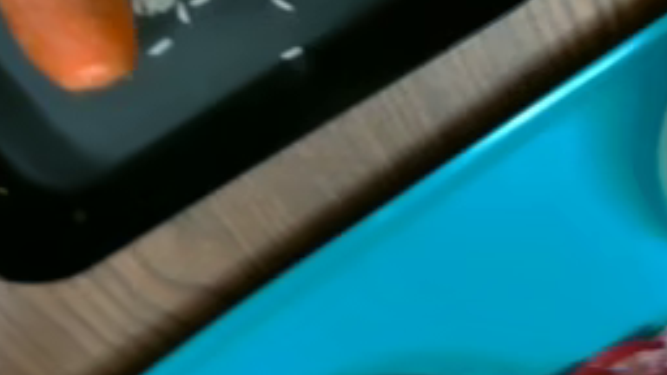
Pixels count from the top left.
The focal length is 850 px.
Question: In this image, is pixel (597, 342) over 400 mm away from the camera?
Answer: no

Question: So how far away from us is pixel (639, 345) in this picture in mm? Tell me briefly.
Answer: Around 323 mm.

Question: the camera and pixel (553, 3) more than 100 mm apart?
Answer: yes

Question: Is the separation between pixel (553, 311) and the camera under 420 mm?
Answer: yes

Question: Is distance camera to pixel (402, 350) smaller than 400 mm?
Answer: yes

